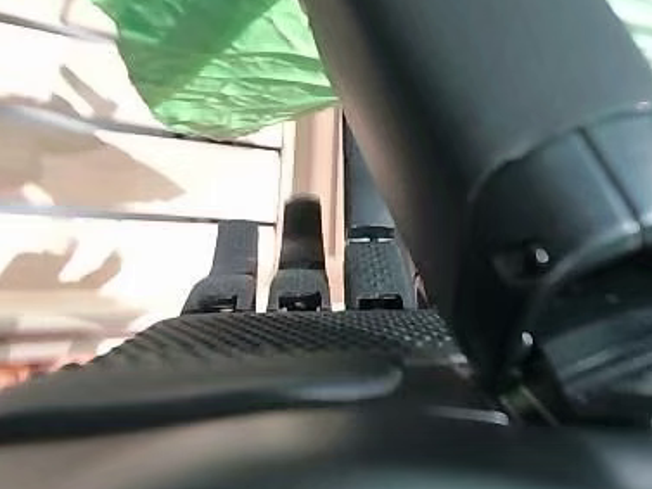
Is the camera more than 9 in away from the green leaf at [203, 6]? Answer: No
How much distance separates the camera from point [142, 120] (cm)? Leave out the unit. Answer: 44.0
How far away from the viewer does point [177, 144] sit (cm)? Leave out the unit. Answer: 45.1
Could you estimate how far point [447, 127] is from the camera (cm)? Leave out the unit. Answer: 5.7
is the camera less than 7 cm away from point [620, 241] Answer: Yes
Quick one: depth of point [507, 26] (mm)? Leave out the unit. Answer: 55
